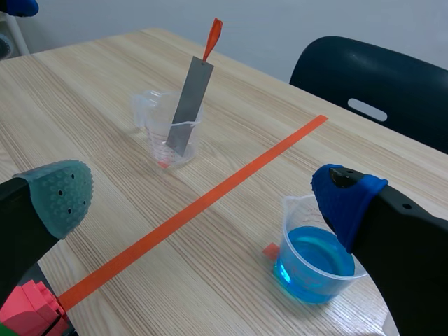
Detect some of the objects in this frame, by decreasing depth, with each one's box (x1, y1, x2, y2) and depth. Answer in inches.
1. black chair: [290, 36, 448, 153], 25.5 in
2. clear plastic beaker: [132, 90, 203, 168], 17.1 in
3. gray metal strip: [167, 57, 214, 156], 16.0 in
4. blue liquid: [274, 226, 355, 303], 12.5 in
5. clear plastic beaker: [274, 195, 367, 303], 12.2 in
6. orange tape strip: [58, 115, 328, 312], 11.3 in
7. red plastic block: [0, 286, 49, 336], 9.7 in

